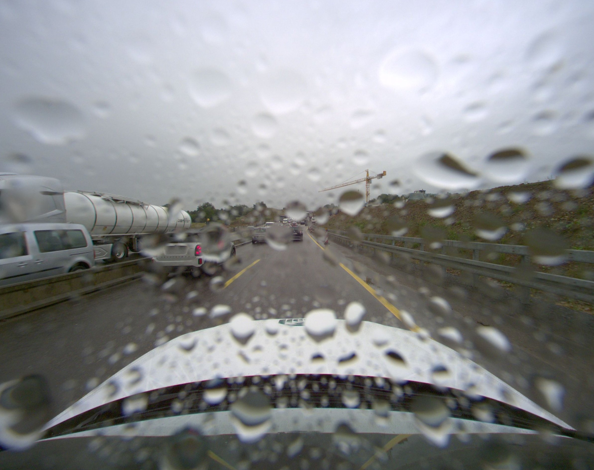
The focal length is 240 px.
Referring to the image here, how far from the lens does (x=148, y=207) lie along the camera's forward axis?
611 inches

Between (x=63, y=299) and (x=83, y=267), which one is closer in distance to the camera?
(x=63, y=299)

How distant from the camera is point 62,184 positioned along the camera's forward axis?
30.4 feet

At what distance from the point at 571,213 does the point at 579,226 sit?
1.57 meters

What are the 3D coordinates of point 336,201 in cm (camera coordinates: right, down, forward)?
(361, -301, 2187)

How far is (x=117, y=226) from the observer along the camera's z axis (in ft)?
41.0

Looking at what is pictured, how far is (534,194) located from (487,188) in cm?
611

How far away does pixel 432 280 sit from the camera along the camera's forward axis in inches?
273

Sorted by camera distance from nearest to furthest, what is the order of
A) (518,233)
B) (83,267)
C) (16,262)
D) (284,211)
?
(16,262)
(83,267)
(518,233)
(284,211)

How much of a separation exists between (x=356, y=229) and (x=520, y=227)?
78.7 ft

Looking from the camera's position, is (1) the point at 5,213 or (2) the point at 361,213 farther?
(2) the point at 361,213

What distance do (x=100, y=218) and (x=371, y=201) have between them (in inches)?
2318

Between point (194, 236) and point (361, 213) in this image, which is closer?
point (194, 236)

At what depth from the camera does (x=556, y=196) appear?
12.3 meters

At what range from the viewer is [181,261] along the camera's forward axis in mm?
6773

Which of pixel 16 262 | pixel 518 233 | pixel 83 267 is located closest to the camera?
pixel 16 262

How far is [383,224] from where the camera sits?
28711 mm

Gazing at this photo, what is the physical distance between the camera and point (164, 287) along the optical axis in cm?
676

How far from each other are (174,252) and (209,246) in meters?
1.24

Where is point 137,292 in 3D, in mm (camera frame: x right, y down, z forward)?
(-4313, 1535, 6510)

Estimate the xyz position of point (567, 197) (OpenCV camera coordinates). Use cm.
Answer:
(1305, -177, 1173)

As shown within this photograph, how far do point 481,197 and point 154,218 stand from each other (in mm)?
23423

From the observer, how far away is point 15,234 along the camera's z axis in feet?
17.5
